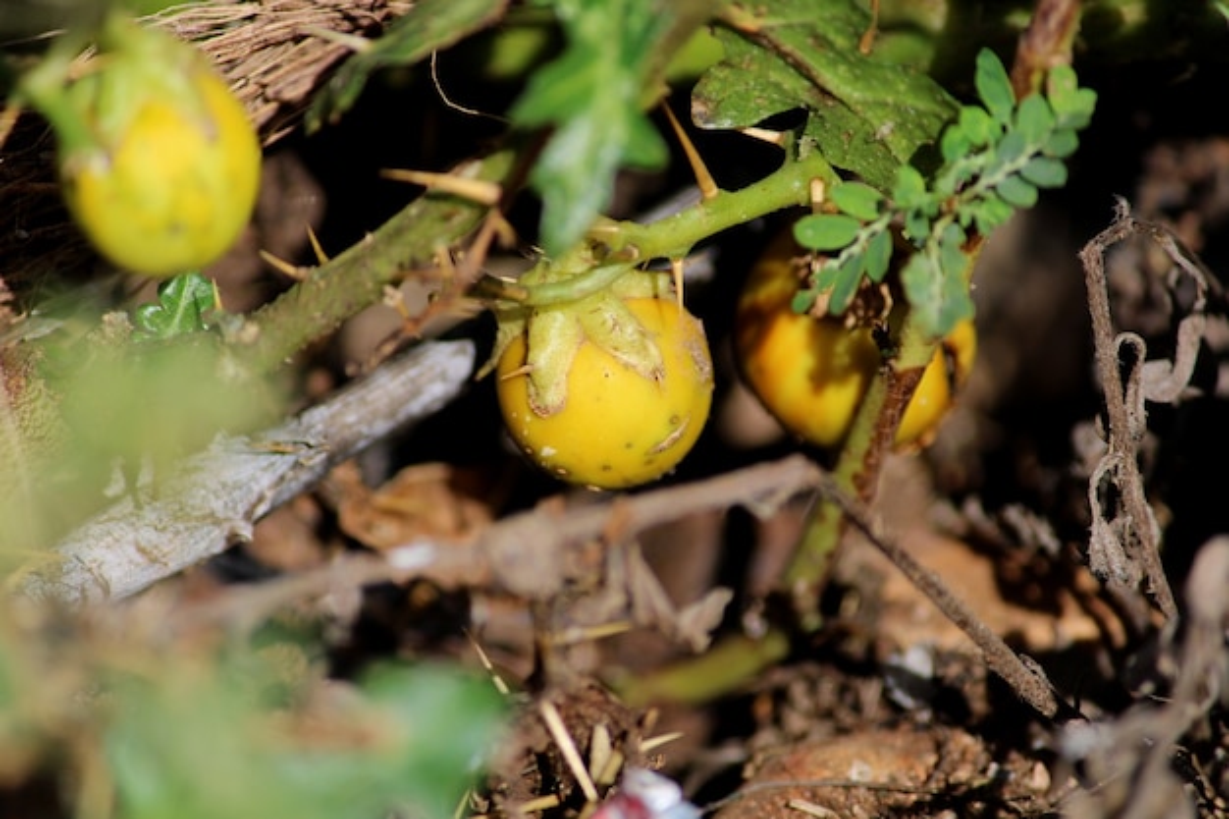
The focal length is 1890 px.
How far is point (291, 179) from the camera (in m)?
0.273
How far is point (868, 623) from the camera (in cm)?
26.7
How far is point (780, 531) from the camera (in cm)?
30.1
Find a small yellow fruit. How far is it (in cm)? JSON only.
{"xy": [617, 405], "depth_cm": 22.0}
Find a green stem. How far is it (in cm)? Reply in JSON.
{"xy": [666, 232], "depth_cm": 21.4}
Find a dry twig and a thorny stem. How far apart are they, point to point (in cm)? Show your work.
Dry twig: pixel (244, 480), depth ≈ 23.0 cm
Thorny stem: pixel (362, 272), depth ≈ 21.5 cm
Gap across the image ≈ 2.9 cm
Depth gap = 23.0 − 21.5 = 1.5 cm
Total distance = √(gap across the image² + depth gap²) = √(2.9² + 1.5²) = 3.3 cm
